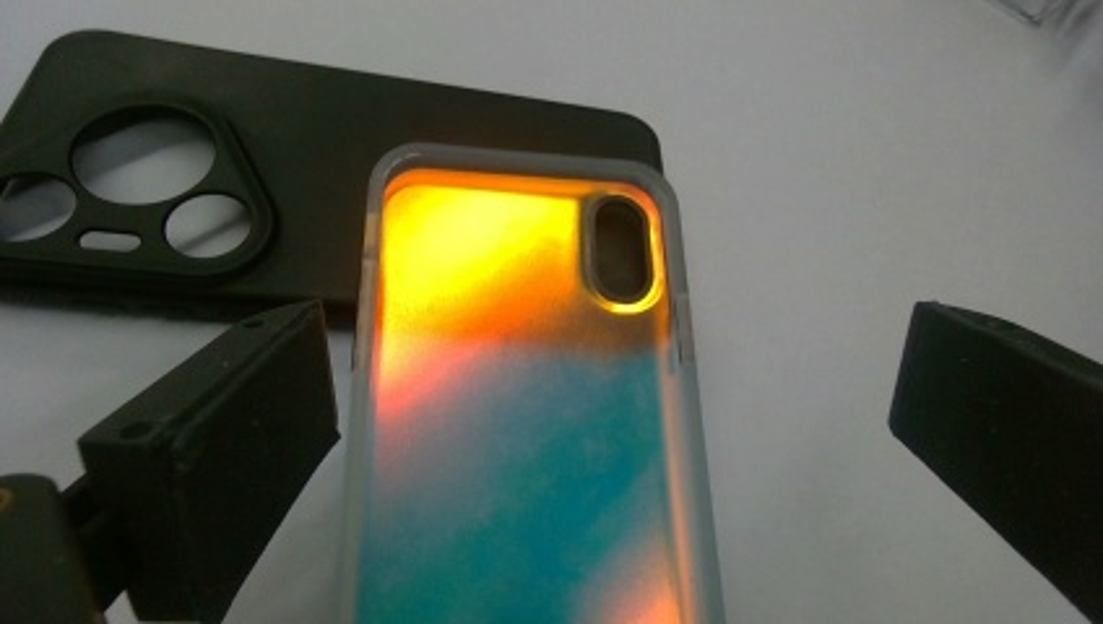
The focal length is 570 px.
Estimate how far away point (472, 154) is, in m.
0.15
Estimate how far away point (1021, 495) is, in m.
0.07
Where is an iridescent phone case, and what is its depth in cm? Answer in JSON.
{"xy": [529, 513], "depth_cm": 12.1}
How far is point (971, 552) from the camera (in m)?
0.14
